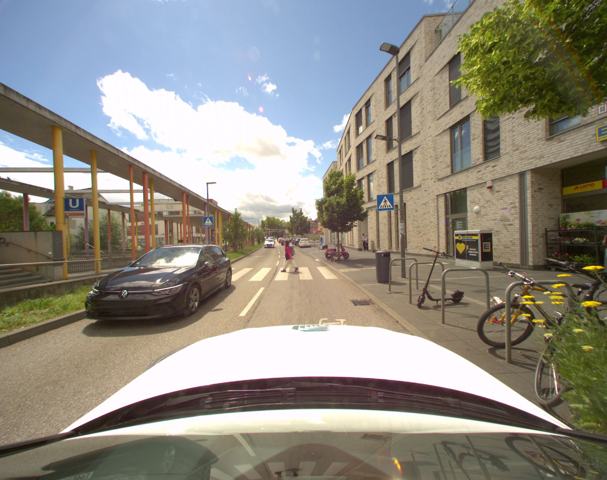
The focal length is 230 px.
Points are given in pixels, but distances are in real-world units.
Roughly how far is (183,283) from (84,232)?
185 ft

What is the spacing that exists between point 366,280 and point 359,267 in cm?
384

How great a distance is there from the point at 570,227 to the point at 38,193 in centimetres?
3416

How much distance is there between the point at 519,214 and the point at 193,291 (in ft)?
37.3

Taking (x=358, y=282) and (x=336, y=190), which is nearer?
(x=358, y=282)

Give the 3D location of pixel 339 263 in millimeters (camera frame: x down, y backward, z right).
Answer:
(1487, -13792, 1908)

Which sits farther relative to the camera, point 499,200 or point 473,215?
point 473,215

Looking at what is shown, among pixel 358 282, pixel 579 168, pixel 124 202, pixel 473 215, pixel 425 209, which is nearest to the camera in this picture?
pixel 358 282

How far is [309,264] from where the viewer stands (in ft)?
45.9

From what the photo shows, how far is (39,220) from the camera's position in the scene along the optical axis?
25607 mm

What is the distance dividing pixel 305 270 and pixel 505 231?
8.66m

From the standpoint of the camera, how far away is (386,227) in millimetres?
18315

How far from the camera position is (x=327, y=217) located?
13587 mm

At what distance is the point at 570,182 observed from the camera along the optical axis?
8358mm

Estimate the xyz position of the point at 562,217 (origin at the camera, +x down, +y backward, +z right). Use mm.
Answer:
(-702, -7720, 8649)

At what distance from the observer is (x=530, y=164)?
8.19 m

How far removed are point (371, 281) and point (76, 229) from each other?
2266 inches

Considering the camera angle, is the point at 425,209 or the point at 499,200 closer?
the point at 499,200

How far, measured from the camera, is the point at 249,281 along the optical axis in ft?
27.5

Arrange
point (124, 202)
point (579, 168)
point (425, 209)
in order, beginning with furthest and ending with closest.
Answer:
point (124, 202), point (425, 209), point (579, 168)

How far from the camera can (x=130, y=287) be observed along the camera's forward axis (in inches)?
159

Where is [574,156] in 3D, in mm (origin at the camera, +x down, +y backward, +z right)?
(-2491, -7017, 8227)

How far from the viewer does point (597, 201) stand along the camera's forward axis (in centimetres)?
819
